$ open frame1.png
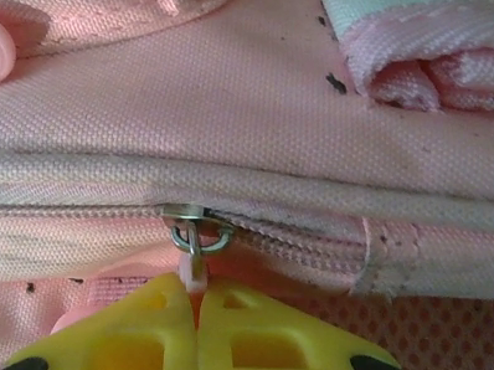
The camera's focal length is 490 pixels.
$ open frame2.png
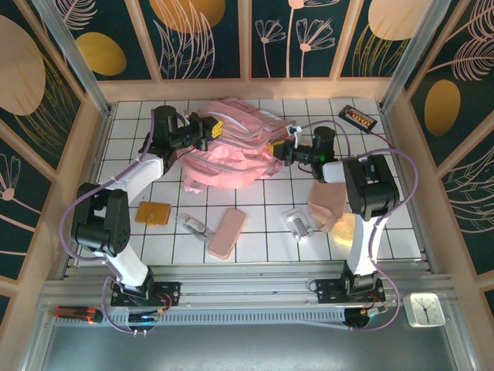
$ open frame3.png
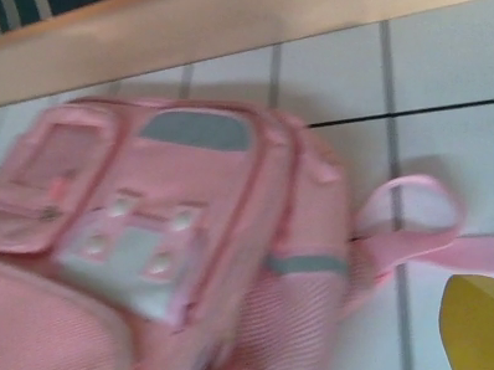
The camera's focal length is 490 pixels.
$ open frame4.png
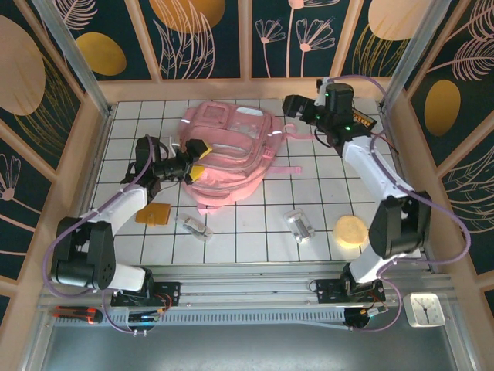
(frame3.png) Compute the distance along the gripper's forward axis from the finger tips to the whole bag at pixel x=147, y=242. 0.204m
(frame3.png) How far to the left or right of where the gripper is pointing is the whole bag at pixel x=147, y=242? Left by 0.029m
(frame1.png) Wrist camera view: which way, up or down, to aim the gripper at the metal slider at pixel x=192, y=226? Up
